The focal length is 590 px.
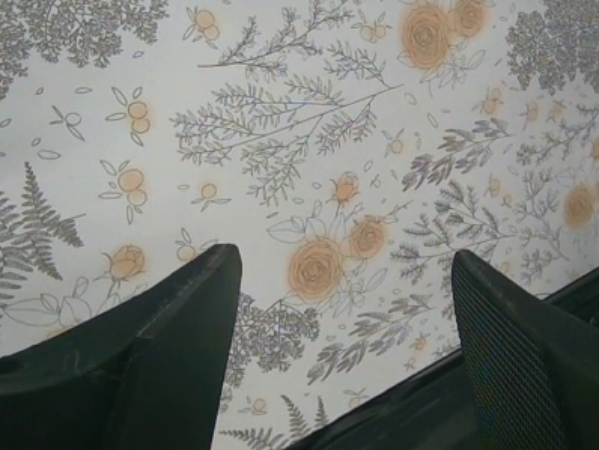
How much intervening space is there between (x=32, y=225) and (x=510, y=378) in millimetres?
263

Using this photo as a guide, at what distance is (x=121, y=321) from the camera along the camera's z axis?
9.7cm

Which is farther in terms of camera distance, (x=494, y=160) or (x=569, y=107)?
(x=569, y=107)

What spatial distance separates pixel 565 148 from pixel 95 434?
477 mm

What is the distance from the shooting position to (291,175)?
35.9 cm

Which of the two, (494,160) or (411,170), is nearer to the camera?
(411,170)

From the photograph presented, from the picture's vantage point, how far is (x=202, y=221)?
1.109ft

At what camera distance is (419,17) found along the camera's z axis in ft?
1.246

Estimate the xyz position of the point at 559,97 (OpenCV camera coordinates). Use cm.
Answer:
(21.0, -10.3, 45.7)

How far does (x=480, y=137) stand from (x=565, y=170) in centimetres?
10.4

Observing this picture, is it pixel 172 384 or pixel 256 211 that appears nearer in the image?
pixel 172 384

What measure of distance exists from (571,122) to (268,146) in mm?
275

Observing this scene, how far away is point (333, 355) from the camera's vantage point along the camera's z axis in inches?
15.67

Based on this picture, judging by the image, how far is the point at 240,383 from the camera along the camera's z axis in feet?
1.210

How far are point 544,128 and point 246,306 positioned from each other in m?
0.276

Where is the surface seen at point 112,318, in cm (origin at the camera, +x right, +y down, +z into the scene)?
(-3.0, 1.5, 9.9)

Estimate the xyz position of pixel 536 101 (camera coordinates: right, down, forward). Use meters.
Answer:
(0.186, -0.097, 0.445)

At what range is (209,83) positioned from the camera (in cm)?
32.5

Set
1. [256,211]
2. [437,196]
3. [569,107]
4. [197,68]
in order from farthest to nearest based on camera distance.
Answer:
[569,107], [437,196], [256,211], [197,68]

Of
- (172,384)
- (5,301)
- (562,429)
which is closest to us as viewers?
(562,429)

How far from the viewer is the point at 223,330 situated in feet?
0.451

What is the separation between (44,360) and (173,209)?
25.3 centimetres

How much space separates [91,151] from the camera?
304 millimetres
